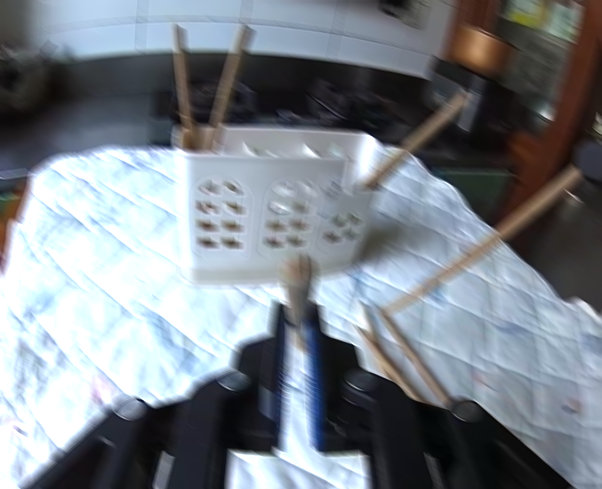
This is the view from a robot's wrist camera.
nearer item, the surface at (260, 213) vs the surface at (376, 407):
The surface at (376, 407).
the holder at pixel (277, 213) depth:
29 centimeters.
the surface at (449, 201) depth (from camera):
55 centimeters.
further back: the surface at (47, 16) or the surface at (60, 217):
The surface at (47, 16).
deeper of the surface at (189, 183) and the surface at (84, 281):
The surface at (84, 281).
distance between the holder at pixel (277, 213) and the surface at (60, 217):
29 centimeters.
